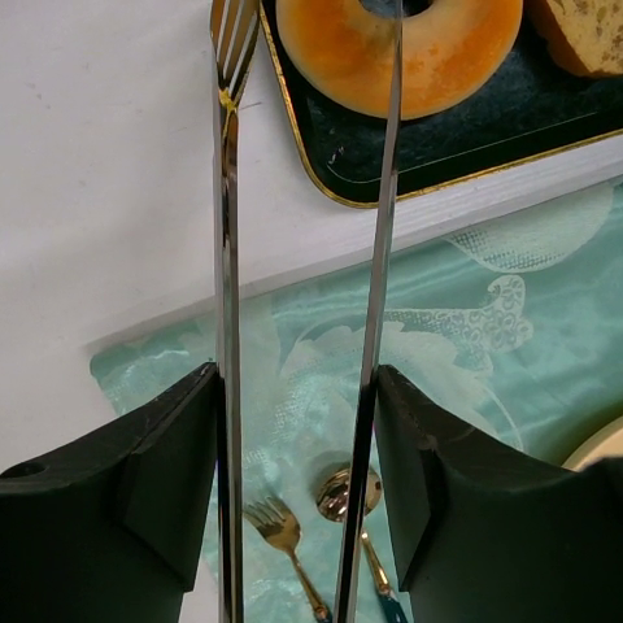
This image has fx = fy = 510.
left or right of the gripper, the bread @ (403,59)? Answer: right
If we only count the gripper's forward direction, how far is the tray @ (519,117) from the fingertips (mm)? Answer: 146 millimetres
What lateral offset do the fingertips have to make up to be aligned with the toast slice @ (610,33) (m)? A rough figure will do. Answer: right by 0.13 metres
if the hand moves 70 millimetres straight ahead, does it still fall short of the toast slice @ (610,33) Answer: yep
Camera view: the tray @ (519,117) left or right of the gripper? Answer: right
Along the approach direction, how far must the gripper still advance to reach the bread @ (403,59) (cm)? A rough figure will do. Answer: 12 centimetres
